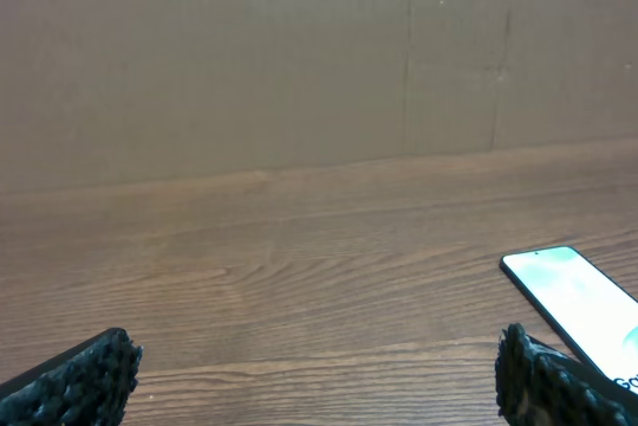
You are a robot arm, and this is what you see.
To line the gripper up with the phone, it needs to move 22 cm to the right.
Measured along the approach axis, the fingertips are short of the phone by 14 cm.
